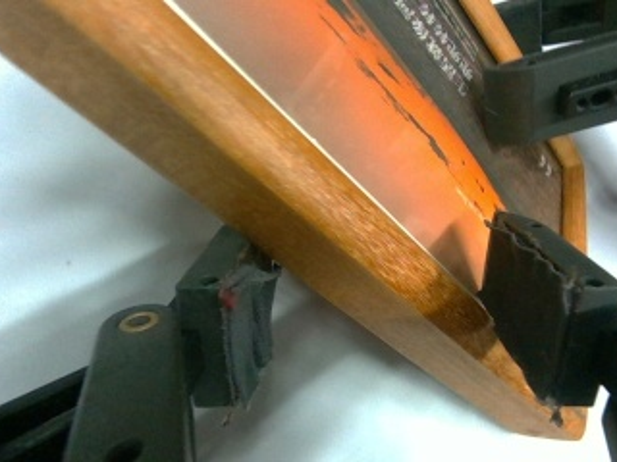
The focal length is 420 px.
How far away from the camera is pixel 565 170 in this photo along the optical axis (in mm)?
199

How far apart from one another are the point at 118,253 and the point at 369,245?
0.068m

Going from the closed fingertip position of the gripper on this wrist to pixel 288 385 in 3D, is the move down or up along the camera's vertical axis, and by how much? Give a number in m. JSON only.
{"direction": "down", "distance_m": 0.041}

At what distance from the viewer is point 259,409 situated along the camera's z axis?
0.110 m

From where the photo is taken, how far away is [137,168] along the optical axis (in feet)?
0.400

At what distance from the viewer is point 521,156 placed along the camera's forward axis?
16.7 cm

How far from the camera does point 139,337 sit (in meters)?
0.064

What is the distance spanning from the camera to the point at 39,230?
105 millimetres

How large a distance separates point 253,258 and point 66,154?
6.8 centimetres

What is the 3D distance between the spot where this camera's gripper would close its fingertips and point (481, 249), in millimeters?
30

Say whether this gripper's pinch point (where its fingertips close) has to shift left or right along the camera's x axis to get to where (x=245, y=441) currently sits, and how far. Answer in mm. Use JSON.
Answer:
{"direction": "left", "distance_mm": 33}

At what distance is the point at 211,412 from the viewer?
0.093 metres

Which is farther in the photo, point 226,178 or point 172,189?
point 172,189

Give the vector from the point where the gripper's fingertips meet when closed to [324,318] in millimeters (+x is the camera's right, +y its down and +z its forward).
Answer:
(-14, 25, 17)

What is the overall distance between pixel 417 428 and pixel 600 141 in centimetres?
21.7

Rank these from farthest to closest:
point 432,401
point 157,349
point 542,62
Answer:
point 432,401 → point 542,62 → point 157,349

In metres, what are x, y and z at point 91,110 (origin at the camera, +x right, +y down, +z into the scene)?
(-0.034, -0.019, 0.068)

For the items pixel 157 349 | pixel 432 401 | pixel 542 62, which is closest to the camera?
pixel 157 349

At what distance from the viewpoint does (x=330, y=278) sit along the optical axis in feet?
0.267

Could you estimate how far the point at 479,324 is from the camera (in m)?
0.091

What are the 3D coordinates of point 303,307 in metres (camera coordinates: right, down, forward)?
(-0.001, 0.023, 0.126)

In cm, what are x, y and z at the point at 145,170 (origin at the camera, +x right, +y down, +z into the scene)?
(-4.6, -1.7, 12.3)

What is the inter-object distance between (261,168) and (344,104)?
0.031m

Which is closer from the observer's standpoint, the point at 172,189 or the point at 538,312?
the point at 538,312

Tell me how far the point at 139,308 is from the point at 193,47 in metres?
0.042

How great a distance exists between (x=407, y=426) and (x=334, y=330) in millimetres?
36
